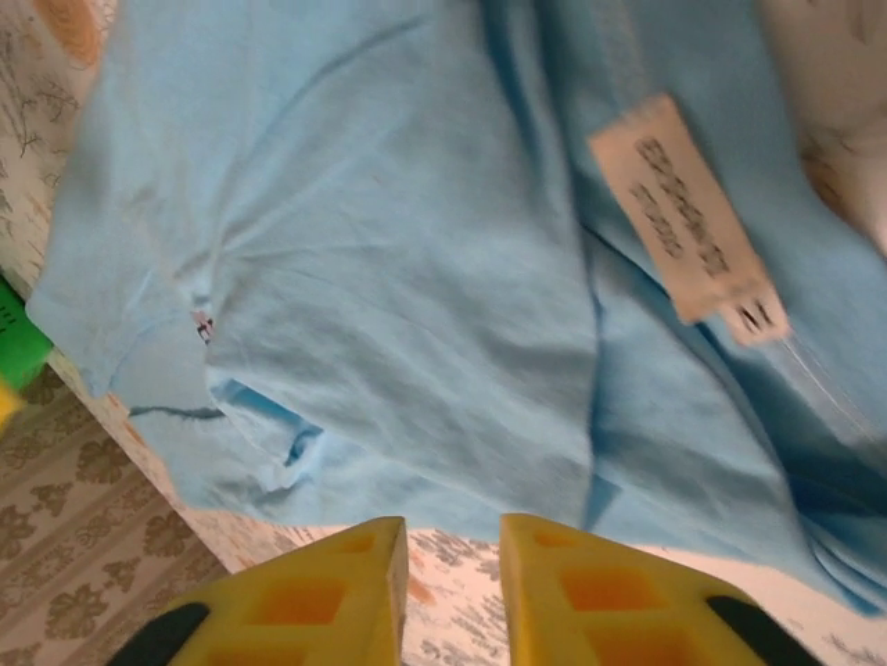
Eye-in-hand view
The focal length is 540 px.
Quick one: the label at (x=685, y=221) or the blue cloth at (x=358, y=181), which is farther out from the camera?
The blue cloth
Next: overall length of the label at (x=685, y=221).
Roughly 5 cm
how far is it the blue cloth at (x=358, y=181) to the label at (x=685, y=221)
Roughly 8 cm
